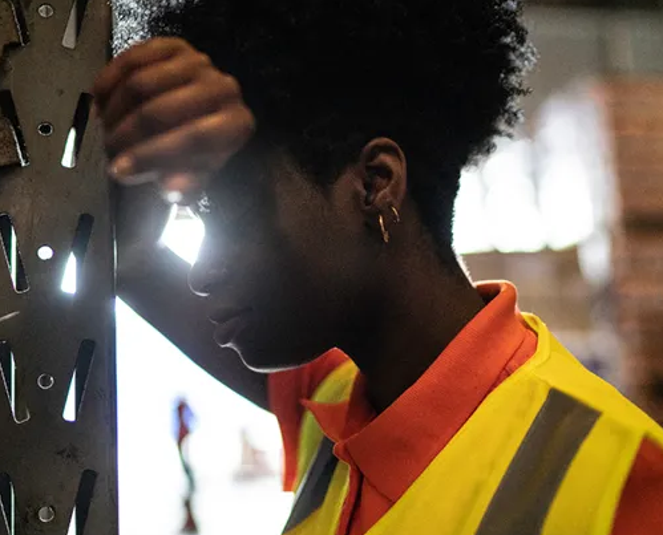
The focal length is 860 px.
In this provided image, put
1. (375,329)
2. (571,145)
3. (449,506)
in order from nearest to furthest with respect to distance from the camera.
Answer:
(449,506) → (375,329) → (571,145)

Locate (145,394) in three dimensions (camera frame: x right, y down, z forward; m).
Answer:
(-1.19, 0.81, 5.49)

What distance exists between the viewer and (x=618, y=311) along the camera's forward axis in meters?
4.11

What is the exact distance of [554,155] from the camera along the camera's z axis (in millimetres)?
5140

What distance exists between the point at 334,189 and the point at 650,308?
343 centimetres

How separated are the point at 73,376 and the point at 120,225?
11.2 inches

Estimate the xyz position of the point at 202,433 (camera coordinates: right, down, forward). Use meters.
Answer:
(-0.90, 1.16, 6.05)

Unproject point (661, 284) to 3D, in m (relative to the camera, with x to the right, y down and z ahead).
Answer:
(1.56, 0.08, 4.12)

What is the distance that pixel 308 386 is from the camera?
137 cm

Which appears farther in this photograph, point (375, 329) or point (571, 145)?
point (571, 145)

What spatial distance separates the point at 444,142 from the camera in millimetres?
1086

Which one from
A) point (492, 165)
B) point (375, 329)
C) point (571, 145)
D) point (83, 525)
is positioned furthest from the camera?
point (492, 165)

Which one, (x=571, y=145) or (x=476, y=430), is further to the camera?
(x=571, y=145)

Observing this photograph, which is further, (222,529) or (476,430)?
(222,529)

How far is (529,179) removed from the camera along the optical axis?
580cm

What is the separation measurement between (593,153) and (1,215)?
4.03m

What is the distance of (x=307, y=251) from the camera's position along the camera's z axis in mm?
977

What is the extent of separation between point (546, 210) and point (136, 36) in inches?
190

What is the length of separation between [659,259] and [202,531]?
298 cm

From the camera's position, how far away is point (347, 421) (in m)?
1.13

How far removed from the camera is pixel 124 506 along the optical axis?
5.98m

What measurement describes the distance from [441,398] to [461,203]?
4.89 meters

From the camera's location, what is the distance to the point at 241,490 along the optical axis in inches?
249
